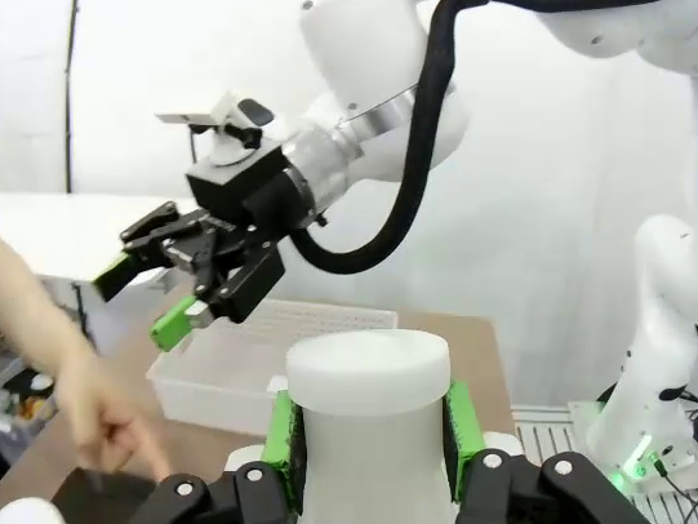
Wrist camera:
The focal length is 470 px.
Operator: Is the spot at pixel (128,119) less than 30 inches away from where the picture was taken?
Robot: No.
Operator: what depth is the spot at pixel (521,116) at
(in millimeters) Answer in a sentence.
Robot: The spot at pixel (521,116) has a depth from the camera of 1361 millimeters.
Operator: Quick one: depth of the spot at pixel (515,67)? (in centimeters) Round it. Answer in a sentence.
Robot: The range from the camera to the spot at pixel (515,67) is 131 centimeters.
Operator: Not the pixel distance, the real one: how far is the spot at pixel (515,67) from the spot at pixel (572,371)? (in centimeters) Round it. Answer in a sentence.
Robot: The real-world distance between the spot at pixel (515,67) and the spot at pixel (572,371) is approximately 111 centimeters.
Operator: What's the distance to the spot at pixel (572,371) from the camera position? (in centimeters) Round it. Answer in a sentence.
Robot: The distance from the camera to the spot at pixel (572,371) is 161 centimeters.
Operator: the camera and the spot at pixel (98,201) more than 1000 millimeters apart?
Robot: Yes.
